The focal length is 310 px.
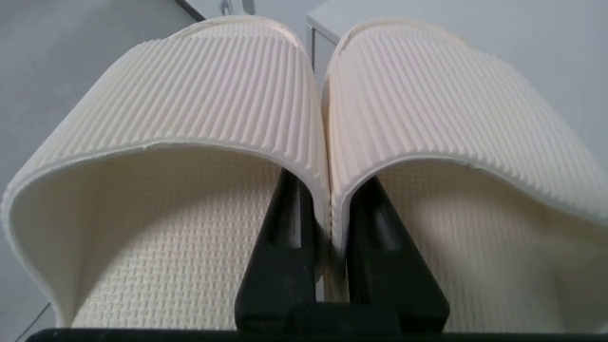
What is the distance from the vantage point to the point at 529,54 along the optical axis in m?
0.338

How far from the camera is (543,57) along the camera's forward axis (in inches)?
13.19

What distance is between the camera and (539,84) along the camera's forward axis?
0.319 metres

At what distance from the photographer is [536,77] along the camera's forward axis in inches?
12.71

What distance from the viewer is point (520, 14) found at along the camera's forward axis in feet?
1.183

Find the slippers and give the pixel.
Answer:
(218, 104)
